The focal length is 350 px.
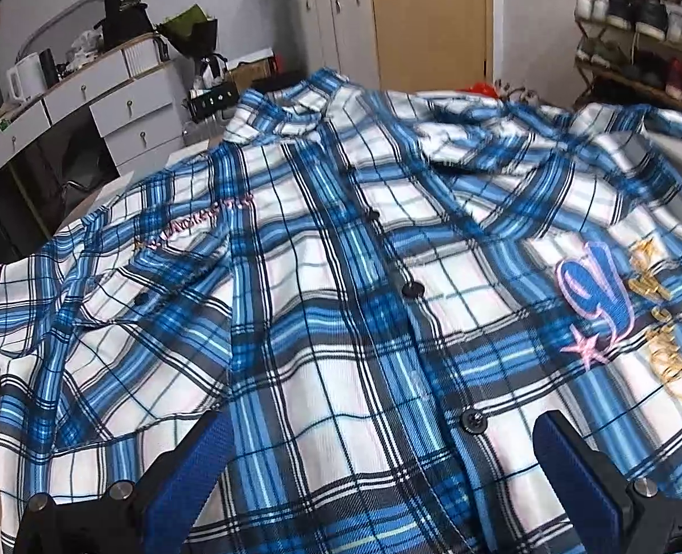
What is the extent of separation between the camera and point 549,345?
14.1cm

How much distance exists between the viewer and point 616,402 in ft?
0.366

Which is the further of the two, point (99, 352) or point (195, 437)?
point (99, 352)

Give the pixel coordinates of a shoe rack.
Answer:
(657, 33)

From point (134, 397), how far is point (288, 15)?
1.422m

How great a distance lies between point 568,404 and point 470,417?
0.147ft

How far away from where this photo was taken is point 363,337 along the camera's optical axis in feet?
0.533

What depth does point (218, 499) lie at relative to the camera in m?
0.113

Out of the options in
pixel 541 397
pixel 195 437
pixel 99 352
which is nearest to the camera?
pixel 195 437

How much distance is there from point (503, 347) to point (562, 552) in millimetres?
95

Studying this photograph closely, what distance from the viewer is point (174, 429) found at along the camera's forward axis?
0.138 metres

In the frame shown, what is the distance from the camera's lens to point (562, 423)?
82 mm

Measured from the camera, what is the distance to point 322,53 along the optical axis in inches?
46.93

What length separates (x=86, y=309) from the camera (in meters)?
0.209

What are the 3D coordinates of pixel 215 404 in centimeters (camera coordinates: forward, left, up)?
(14.7, 5.9, -5.7)

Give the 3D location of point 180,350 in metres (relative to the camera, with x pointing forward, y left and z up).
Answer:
(0.171, 0.087, -0.037)

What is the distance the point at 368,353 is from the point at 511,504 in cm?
8.9

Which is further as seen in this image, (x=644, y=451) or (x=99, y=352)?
(x=99, y=352)

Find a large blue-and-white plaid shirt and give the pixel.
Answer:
(360, 290)

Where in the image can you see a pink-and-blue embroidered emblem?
[597, 296]
